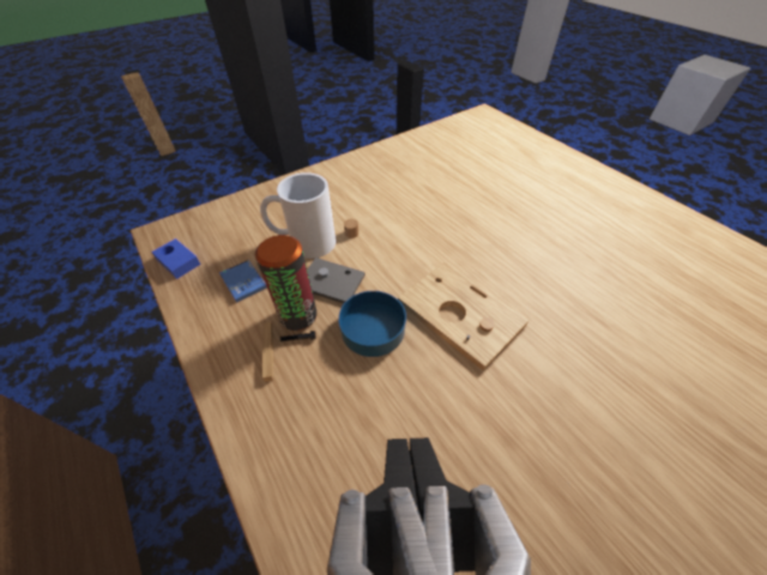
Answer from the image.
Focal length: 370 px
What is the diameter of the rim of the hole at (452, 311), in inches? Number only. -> 1.5
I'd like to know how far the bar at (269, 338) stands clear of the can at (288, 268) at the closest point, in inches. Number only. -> 0.4
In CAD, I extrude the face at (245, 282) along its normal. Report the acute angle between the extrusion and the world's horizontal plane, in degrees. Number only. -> 90
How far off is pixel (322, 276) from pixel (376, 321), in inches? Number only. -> 4.4
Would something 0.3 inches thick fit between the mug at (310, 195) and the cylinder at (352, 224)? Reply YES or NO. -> YES
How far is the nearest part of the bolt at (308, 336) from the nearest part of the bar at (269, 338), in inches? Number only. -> 0.4
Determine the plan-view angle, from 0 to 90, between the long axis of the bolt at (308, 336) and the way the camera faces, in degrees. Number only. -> 82
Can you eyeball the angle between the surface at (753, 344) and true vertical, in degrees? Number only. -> 90
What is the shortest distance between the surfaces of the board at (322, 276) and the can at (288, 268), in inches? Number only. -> 0.7
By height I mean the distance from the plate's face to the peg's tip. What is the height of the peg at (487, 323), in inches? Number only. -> 0.3
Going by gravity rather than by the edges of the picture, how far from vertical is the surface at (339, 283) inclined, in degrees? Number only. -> 90
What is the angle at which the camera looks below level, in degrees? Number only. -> 50
